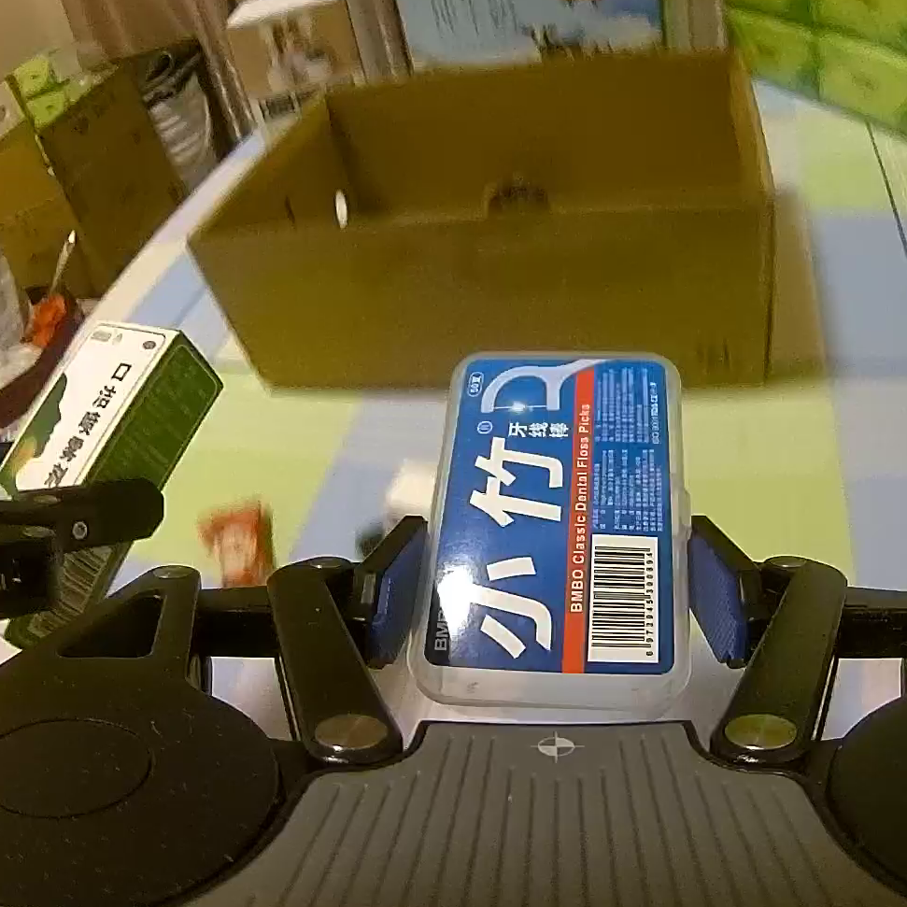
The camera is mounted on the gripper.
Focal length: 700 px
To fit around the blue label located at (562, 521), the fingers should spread 4.2 cm.
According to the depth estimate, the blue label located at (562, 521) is 12.5 cm from the camera.
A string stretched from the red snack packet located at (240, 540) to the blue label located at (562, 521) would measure 28.8 cm.
